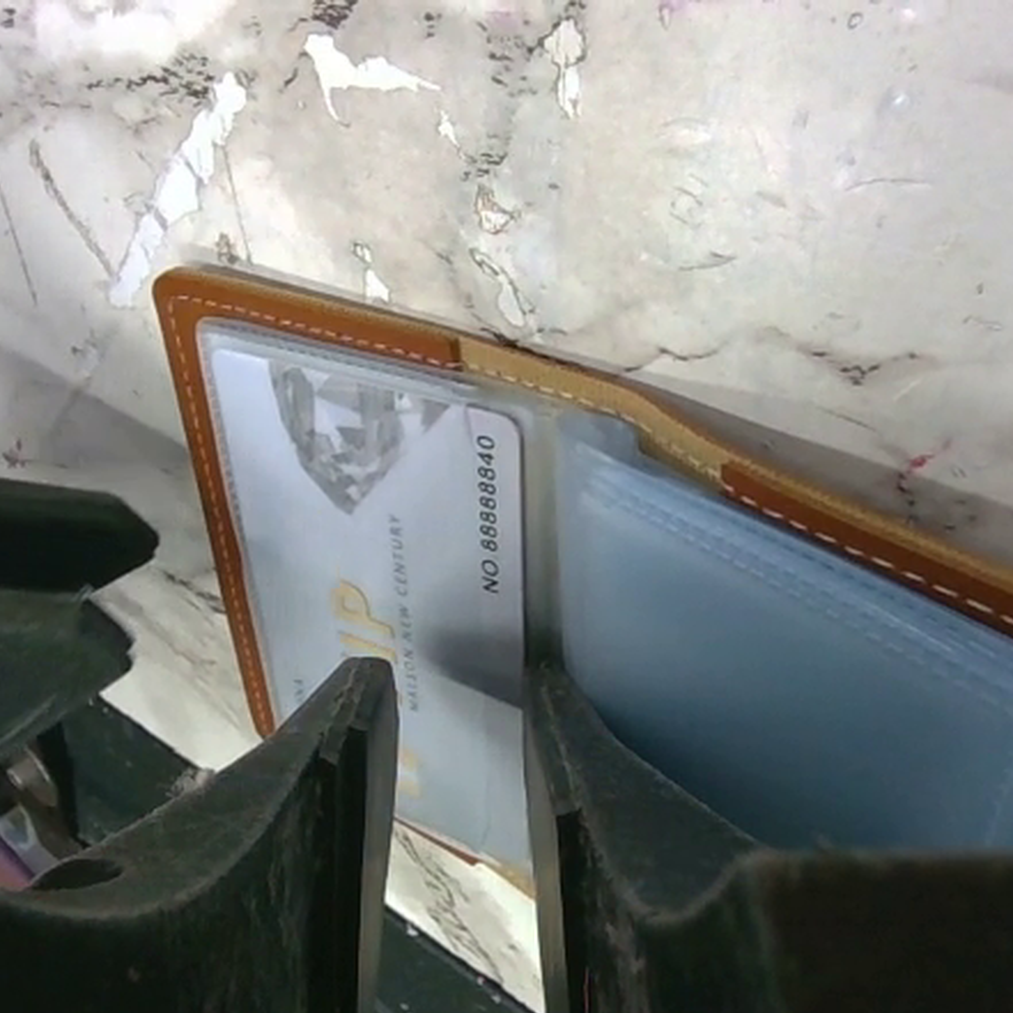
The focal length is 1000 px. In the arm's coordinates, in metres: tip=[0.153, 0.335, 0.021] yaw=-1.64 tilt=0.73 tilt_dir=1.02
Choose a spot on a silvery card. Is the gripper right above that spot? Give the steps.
Silvery card: at (366, 517)
Going straight down, the gripper lands at: (474, 670)
Error right in the image ≈ -0.018 m
Error up in the image ≈ 0.021 m
Image right, in the arm's axes = (cos(yaw), sin(yaw)) = (cos(-1.64), sin(-1.64)) = (-0.069, -0.998)
Image up, in the arm's axes = (-sin(yaw), cos(yaw)) = (0.998, -0.069)
Move = error right * image right + error up * image up = -0.018 * (-0.069, -0.998) + 0.021 * (0.998, -0.069) = (0.022, 0.017) m
Goal = tip + move = (0.153, 0.335) + (0.022, 0.017) = (0.175, 0.352) m
Length of the move = sqrt(0.022^2 + 0.017^2) = 0.028 m
Lined up (within 0.02 m)? 0.028 >= 0.02, so no
